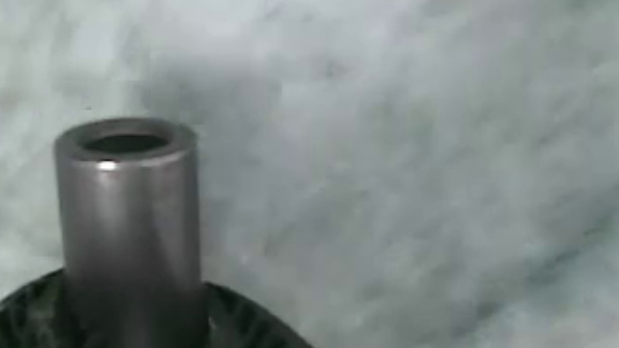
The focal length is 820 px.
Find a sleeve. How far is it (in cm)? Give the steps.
Position in the image: (127, 233)
Edges: (65, 263), (200, 256)
Apparent size = √((200 - 65)² + (263 - 256)²) = 135 px
True size ≈ 1.8 cm
Distance from the camera = focal length × true size / apparent size = 820 × 1.8 / 135 = 10.9 cm
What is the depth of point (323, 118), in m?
0.126
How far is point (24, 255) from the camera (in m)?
0.126
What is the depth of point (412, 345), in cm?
13.5
